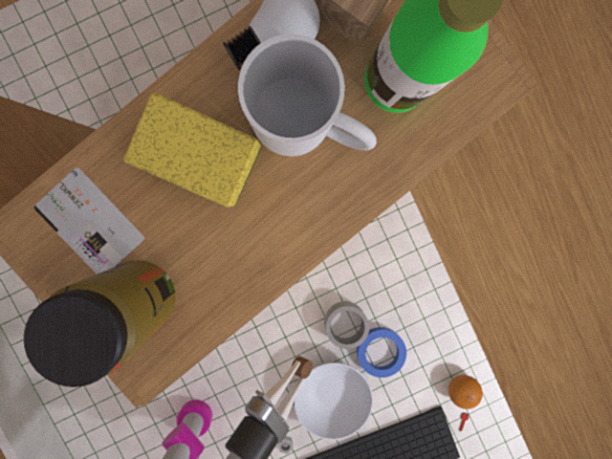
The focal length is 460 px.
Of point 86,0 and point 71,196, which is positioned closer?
point 71,196

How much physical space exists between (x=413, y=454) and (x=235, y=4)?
109.1 cm

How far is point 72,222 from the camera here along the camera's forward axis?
15.92 inches

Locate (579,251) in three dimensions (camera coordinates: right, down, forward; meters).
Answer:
(1.136, 0.094, 1.900)

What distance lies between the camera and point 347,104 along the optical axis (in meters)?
0.406

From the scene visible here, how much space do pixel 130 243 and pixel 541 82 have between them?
1912mm

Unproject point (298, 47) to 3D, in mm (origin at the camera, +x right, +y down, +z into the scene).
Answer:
(-5, -126, 315)

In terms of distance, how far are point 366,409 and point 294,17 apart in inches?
35.02

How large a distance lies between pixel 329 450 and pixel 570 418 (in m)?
1.428

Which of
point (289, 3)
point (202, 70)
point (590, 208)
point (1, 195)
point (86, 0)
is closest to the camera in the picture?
point (289, 3)

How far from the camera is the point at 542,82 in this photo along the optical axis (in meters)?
1.844

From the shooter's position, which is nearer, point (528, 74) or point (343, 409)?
point (528, 74)

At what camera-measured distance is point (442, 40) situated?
26.3 centimetres

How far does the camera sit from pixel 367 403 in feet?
3.359

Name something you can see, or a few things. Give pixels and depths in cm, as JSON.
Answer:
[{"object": "cylinder", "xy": [303, 367], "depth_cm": 83.4}, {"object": "mug", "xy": [297, 97], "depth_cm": 40.0}, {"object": "jar", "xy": [98, 322], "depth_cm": 28.0}]

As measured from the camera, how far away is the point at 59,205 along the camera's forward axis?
0.403 m

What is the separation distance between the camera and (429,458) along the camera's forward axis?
1.066 meters

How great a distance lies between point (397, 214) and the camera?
1036 millimetres
